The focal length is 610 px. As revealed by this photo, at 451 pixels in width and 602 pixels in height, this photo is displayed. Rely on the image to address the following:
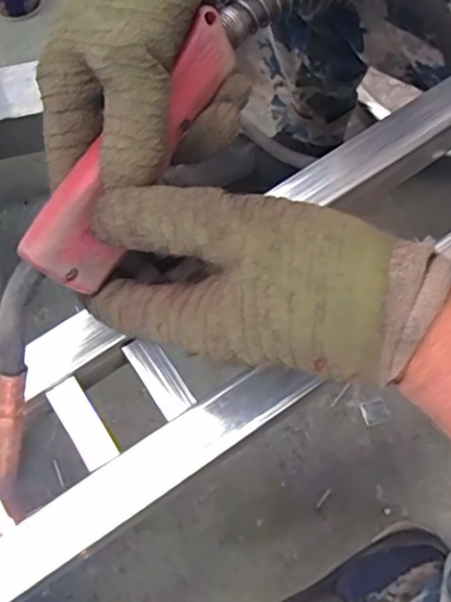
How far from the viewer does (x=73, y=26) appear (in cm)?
25.7

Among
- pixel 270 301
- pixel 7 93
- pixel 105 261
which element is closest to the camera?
pixel 270 301

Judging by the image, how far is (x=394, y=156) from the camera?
0.393 metres

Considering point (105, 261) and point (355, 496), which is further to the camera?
point (355, 496)

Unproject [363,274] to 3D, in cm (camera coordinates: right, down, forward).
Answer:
(5.0, -1.1, 23.4)

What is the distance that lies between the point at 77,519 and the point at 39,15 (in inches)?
31.83

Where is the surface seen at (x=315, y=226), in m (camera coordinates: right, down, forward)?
(0.034, -0.030, 0.239)

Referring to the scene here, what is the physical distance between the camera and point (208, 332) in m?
0.252

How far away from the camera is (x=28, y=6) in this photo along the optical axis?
863mm

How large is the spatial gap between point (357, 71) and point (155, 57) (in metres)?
0.368

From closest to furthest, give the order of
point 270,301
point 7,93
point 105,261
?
point 270,301, point 105,261, point 7,93

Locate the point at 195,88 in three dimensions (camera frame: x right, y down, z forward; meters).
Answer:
(-0.015, -0.104, 0.286)

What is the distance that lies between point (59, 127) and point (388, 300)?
16.6 centimetres

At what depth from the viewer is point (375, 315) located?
23.4 cm

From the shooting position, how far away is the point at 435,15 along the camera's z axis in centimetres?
41.9

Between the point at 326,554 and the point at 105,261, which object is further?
the point at 326,554

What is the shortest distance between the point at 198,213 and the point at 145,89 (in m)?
0.062

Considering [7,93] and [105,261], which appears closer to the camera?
[105,261]

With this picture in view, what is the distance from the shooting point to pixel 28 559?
31.5 centimetres

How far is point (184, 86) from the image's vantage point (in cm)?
28.3

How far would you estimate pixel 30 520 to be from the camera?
0.321 meters

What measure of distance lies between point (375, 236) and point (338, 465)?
1.678 ft

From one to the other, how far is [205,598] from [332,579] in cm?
12.9
